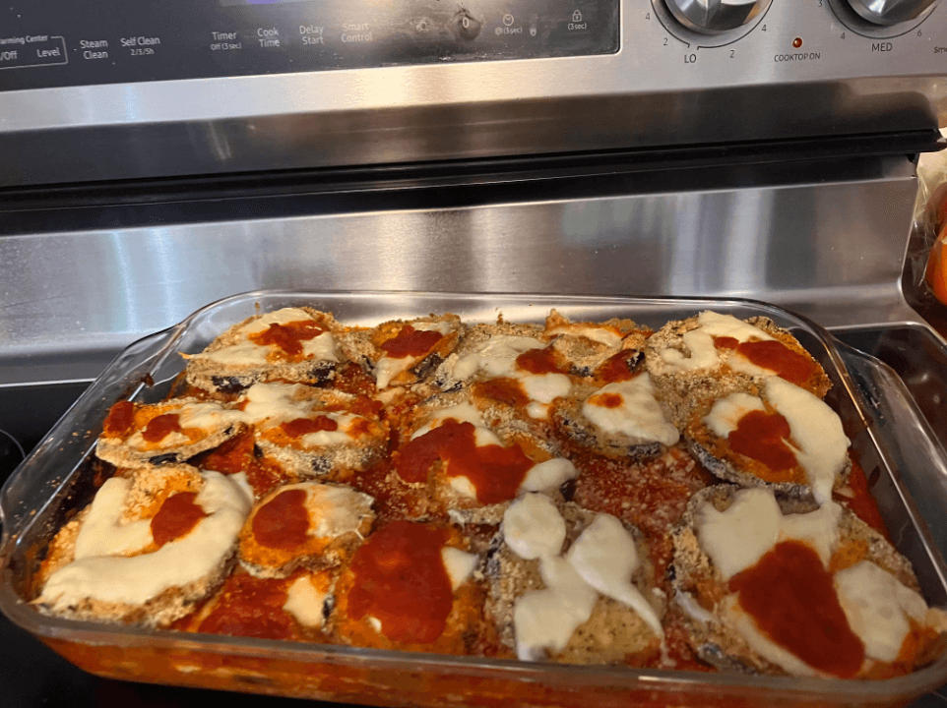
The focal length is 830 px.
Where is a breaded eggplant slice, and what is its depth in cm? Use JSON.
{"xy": [148, 555], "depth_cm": 29.4}
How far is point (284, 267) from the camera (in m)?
0.438
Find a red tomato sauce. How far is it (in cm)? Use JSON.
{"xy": [465, 461], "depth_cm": 32.3}
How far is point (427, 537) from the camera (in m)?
0.296
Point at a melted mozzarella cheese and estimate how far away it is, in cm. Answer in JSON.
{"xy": [157, 562], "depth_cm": 29.0}
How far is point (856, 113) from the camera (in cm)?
37.7
